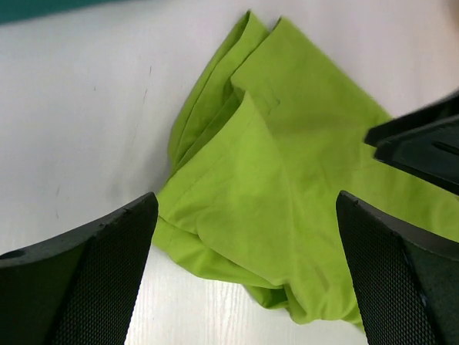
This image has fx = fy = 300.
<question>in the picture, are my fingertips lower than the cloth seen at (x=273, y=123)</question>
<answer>yes</answer>
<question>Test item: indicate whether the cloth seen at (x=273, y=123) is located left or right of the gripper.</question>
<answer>right</answer>
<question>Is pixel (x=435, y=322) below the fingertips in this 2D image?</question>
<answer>yes</answer>
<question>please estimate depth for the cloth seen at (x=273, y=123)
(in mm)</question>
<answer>346</answer>
